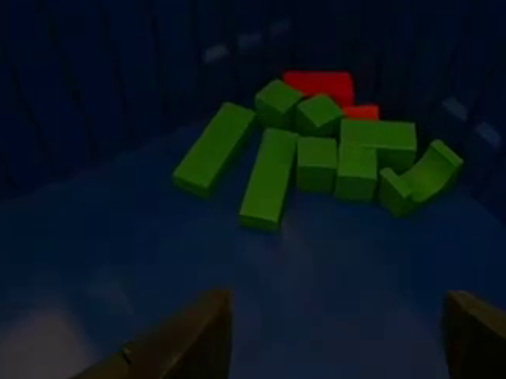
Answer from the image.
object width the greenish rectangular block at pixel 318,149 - 30 millimeters
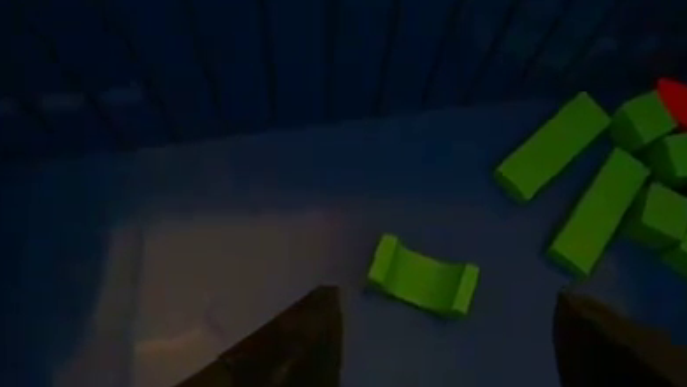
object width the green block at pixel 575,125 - 29 millimeters
